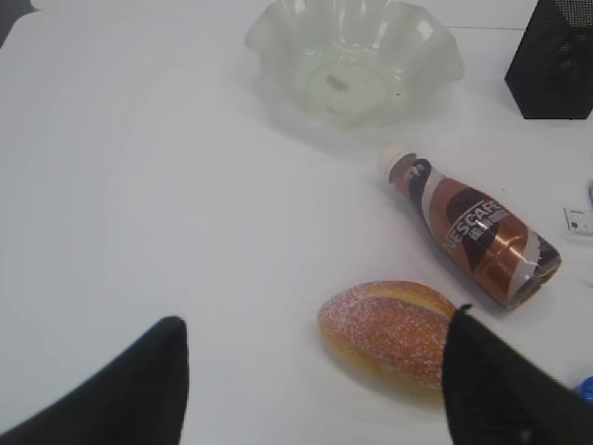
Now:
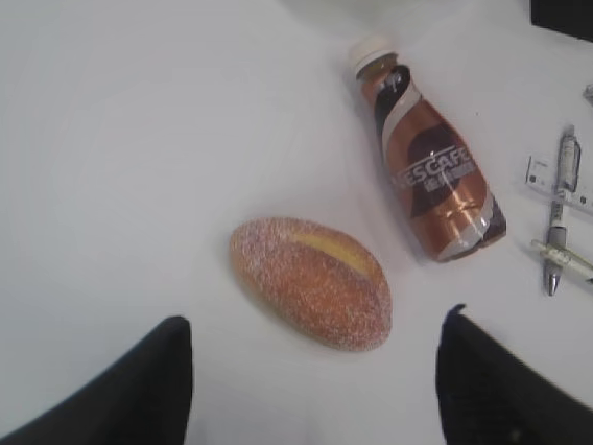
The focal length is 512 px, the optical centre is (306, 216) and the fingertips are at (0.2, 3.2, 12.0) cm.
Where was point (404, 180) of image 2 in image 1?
[452, 239]
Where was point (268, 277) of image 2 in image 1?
[356, 327]
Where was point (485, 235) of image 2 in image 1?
[540, 263]
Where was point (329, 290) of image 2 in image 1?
[411, 324]
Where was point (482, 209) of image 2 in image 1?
[528, 243]
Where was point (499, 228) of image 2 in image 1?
[551, 253]
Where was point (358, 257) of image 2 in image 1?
[430, 299]
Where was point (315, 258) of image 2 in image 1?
[391, 302]
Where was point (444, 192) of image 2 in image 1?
[488, 237]
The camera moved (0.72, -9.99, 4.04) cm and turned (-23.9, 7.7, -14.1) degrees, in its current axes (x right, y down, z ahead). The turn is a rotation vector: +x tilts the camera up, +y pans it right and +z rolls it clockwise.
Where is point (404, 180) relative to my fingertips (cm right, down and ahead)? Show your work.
In image 1: (452, 239)
Lens distortion: small
With the camera's turn undone = (452, 239) rotated by (23.9, -7.7, 14.1) degrees = (403, 50)
Disparity in y = 50 − 180 = -130 px
Pixels from centre = 50 − 216 = -166 px
Depth = (focal length × move down − pixels from centre × move ahead) ÷ disparity = (512 × (-9.99) − (-166) × 4.04) ÷ (-130) = (-5114.88 − (-670.64)) ÷ (-130) = -4444.24 ÷ (-130) = 34.2 cm
Right of the camera = (x − centre x) × depth ÷ focal length = (404 − 306) × 34.2 ÷ 512 = 6.5 cm
Down from the camera = (y − centre y) × depth ÷ focal length = (180 − 216) × 34.2 ÷ 512 = -2.4 cm
From the fingertips = (right, down, depth) − fingertips = (6.5, -2.4, 34.2) − (0.2, 3.2, 12.0) = (6.3, -5.6, 22.2) cm
Between the fingers? no
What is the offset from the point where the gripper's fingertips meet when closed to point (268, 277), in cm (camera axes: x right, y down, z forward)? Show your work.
In image 1: (356, 327)
Lens distortion: small
With the camera's turn undone = (356, 327) rotated by (23.9, -7.7, 14.1) degrees = (285, 112)
Disparity in y = 112 − 277 = -165 px
Pixels from centre = 112 − 216 = -104 px
Depth = (focal length × move down − pixels from centre × move ahead) ÷ disparity = (512 × (-9.99) − (-104) × 4.04) ÷ (-165) = (-5114.88 − (-420.16)) ÷ (-165) = -4694.72 ÷ (-165) = 28.5 cm
Right of the camera = (x − centre x) × depth ÷ focal length = (268 − 306) × 28.5 ÷ 512 = -2.1 cm
Down from the camera = (y − centre y) × depth ÷ focal length = (277 − 216) × 28.5 ÷ 512 = 3.4 cm
From the fingertips = (right, down, depth) − fingertips = (-2.1, 3.4, 28.5) − (0.2, 3.2, 12.0) = (-2.3, 0.2, 16.5) cm
Between the fingers? no
